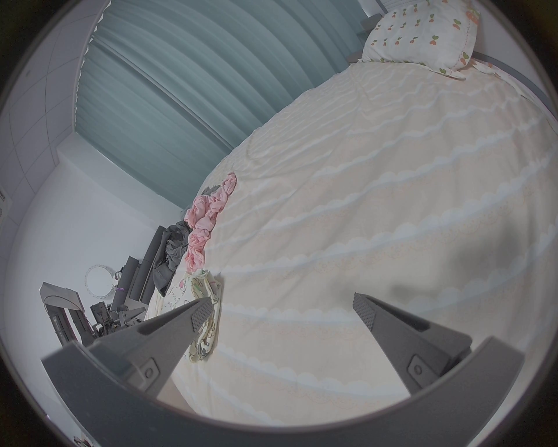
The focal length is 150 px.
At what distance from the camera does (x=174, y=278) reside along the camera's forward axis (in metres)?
0.569

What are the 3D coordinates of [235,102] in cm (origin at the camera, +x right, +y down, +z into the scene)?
(-37.1, -105.2, 105.6)

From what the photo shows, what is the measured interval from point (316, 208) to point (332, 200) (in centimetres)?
2.7

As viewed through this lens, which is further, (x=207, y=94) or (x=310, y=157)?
(x=207, y=94)

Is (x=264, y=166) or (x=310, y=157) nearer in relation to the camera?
(x=310, y=157)

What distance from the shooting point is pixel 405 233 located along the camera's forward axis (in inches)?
5.19

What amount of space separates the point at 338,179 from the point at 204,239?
1.513 ft

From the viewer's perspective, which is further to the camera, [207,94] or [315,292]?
[207,94]

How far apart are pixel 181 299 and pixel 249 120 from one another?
1434mm

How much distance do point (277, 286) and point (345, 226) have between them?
0.127 m

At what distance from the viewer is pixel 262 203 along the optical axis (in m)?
0.358

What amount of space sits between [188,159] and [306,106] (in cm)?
155.9

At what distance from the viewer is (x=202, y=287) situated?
0.277 metres

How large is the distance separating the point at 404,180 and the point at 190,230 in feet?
2.766

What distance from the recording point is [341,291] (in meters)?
0.151

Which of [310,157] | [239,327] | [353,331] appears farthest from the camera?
[310,157]

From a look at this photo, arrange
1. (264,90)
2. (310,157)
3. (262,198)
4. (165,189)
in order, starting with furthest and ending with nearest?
(165,189) > (264,90) > (262,198) > (310,157)

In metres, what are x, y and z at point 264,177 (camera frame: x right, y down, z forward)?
(-0.042, -0.138, 0.430)

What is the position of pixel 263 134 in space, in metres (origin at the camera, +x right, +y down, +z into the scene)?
(-0.089, -0.521, 0.795)

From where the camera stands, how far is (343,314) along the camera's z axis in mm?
136

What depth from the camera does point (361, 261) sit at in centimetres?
15.2

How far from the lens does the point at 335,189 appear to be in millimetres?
228

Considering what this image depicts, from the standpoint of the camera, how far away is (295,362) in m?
0.136
